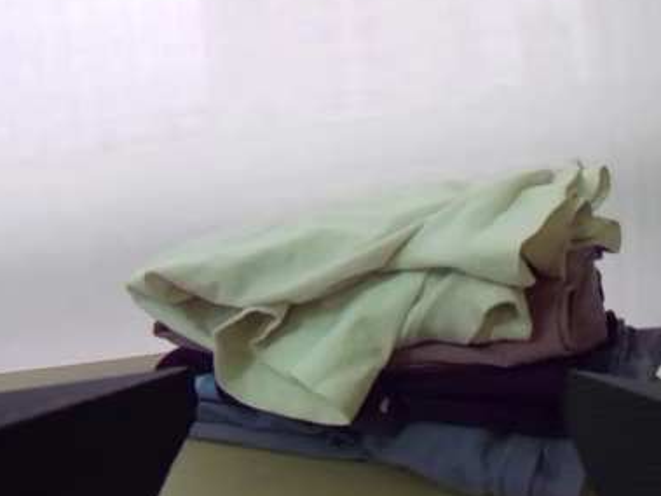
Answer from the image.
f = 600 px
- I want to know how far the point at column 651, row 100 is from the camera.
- 64.2 cm
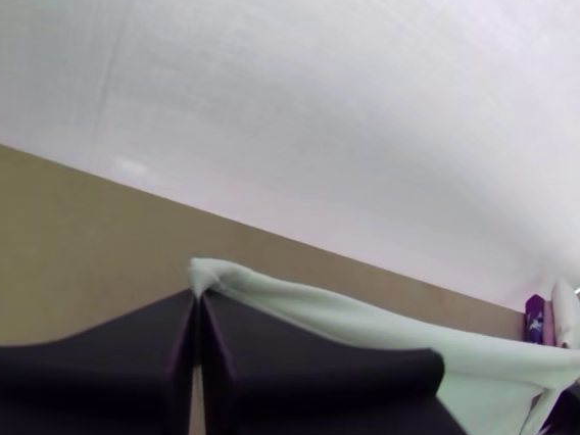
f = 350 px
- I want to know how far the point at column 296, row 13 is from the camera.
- 18.8 cm
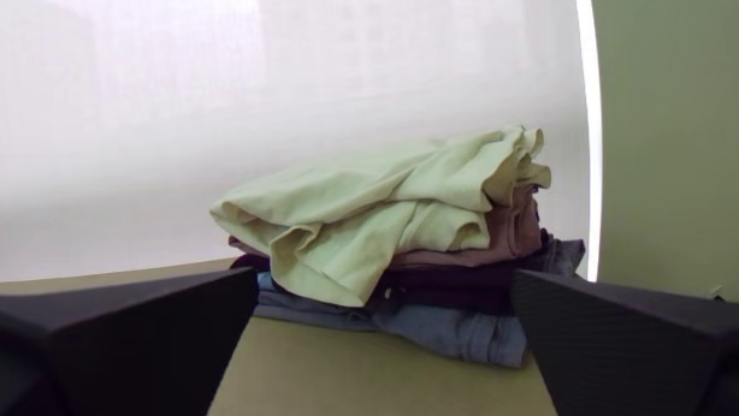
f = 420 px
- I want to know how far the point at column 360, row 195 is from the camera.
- 33.4 cm
